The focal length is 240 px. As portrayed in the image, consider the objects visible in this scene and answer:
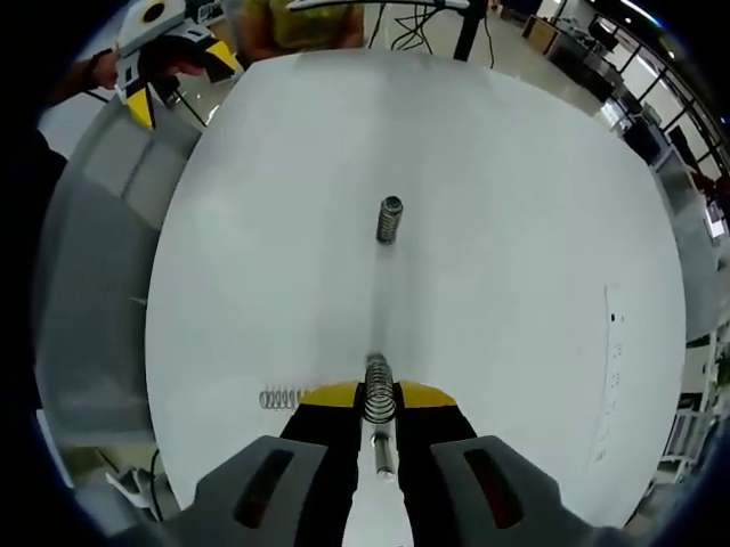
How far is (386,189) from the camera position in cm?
22.0

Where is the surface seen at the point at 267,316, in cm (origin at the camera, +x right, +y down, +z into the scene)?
(-9.1, 3.1, 18.9)

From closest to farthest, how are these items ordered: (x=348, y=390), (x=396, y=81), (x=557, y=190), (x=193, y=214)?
(x=348, y=390) < (x=193, y=214) < (x=557, y=190) < (x=396, y=81)

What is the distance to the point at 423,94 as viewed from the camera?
26.3cm

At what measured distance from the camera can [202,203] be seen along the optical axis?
211 mm

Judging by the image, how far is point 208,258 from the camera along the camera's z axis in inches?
7.77

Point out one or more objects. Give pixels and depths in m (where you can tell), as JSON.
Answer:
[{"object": "spring", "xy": [378, 392]}, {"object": "metal pin", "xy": [382, 447], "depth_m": 0.152}]

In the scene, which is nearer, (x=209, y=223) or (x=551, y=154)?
(x=209, y=223)

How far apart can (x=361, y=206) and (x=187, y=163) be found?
0.258m

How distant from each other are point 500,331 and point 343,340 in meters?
0.139

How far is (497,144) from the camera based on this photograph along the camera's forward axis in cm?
24.7

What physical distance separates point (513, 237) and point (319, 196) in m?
0.198

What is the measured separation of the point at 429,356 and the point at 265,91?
1.367 feet

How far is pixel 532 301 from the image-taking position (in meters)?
0.203

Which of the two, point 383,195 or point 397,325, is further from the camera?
point 383,195

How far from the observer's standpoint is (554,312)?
20.2 centimetres

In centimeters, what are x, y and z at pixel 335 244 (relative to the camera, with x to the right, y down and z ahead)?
(-3.4, -3.0, 20.5)

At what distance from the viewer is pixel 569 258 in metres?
0.217
